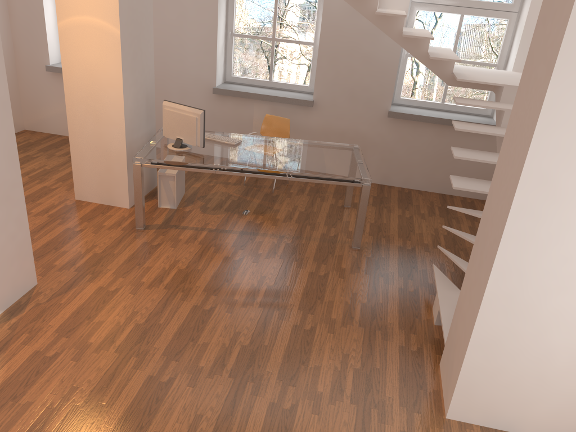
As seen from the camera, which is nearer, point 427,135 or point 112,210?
point 112,210

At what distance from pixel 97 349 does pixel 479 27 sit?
7.04m

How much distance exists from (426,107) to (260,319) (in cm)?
403

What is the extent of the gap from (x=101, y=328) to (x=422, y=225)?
3.59m

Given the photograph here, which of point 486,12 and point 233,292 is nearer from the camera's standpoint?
point 233,292

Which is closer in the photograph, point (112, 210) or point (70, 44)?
point (70, 44)

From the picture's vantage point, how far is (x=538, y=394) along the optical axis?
114 inches

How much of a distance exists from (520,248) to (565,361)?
0.77 metres

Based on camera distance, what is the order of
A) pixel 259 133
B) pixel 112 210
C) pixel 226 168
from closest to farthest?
pixel 226 168, pixel 112 210, pixel 259 133

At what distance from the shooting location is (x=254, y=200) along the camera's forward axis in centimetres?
584

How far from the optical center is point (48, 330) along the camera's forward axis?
3.50m

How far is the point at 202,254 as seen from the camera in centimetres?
462

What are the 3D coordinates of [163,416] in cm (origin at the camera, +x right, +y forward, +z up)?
(-73, 292, -117)

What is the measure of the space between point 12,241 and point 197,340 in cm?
152

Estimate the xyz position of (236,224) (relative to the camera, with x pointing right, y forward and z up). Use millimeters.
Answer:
(-540, 5233, -91)

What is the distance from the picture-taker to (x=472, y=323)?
2.84 m

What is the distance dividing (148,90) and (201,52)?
4.62 ft

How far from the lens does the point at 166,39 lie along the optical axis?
6465mm

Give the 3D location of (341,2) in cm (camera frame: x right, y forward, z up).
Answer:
(63, 589, 252)

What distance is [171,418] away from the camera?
2.91 m

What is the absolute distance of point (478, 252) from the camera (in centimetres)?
298

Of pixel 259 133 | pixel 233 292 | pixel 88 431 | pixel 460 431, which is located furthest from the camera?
pixel 259 133

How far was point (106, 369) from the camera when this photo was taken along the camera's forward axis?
10.5ft
